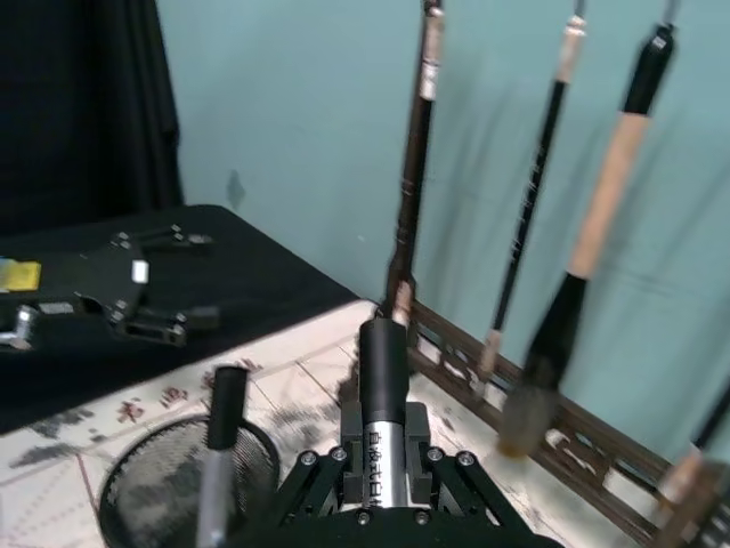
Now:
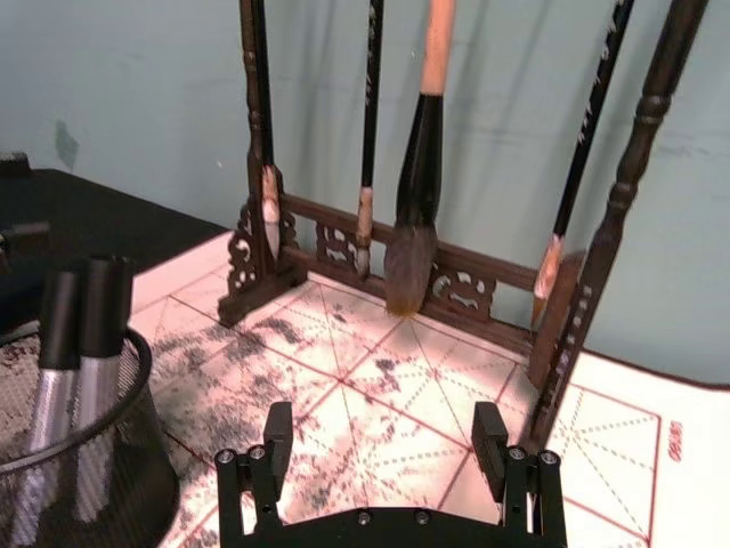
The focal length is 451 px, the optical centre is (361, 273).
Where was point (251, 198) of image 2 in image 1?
[384, 299]
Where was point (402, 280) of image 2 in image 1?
[517, 431]
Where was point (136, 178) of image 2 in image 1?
[286, 231]
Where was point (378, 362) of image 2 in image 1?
hidden
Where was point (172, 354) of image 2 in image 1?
[291, 427]
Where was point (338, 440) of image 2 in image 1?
out of view
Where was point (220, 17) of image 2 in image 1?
[385, 116]
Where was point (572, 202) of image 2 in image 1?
[720, 421]
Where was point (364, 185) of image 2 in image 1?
[494, 327]
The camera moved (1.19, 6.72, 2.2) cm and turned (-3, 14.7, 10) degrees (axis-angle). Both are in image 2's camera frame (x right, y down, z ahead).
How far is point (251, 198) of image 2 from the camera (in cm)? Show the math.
Match in image 1: (384, 299)
Lens distortion: small
Without the rotation = (384, 299) rotated by (3, -14.7, -10) degrees = (270, 281)
Shift in y = 281 - 198 = 83 px
Pixels from centre = 281 - 273 = 8 px
Depth = (focal length * move down - pixels from centre * move ahead) / shift = (451 * 6.72 - 8 * 2.2) / 83 = (3030.72 - 17.6) / 83 = 3013.12 / 83 = 36.3 cm
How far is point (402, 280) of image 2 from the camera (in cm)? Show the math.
Match in image 1: (517, 431)
Lens distortion: small
Without the rotation = (517, 431) rotated by (3, -14.7, -10) degrees = (416, 379)
Shift in y = 379 - 280 = 99 px
Pixels from centre = 379 - 273 = 106 px
Depth = (focal length * move down - pixels from centre * move ahead) / shift = (451 * 6.72 - 106 * 2.2) / 99 = (3030.72 - 233.2) / 99 = 2797.52 / 99 = 28.3 cm
